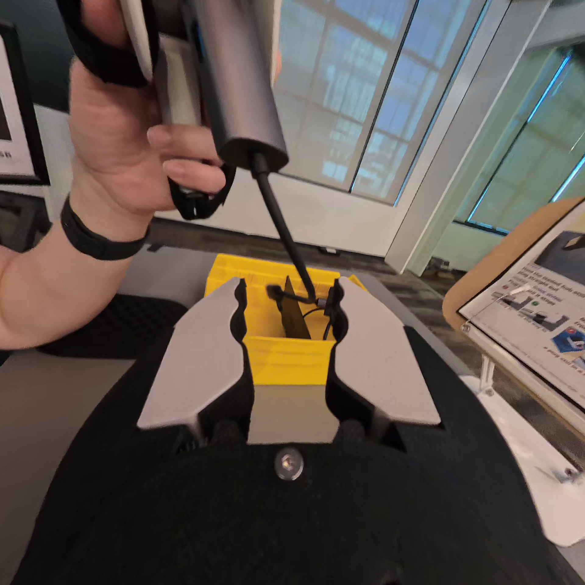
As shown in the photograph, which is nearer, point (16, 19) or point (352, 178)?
point (16, 19)

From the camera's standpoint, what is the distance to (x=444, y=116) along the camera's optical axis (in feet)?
9.12

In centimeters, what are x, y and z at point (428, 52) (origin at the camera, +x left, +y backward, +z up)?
(-138.0, -248.9, 243.6)

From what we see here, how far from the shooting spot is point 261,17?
0.11 m

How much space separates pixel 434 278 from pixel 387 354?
4063 mm

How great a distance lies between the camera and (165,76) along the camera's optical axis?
0.14 m

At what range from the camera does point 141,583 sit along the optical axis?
37 mm

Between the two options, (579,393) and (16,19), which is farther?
(16,19)

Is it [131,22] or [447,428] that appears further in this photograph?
[131,22]

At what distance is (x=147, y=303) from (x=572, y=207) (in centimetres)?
63.8

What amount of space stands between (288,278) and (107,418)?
0.42m

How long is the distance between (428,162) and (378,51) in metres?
1.29

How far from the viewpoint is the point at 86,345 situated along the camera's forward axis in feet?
1.05

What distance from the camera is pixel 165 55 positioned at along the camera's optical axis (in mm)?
135

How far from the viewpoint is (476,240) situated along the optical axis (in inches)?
156.10

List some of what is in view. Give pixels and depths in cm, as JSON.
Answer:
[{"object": "yellow bin", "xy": [288, 357], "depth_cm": 31.7}]

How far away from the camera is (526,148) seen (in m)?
3.40

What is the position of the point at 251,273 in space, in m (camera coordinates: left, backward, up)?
(0.078, -0.463, 0.036)
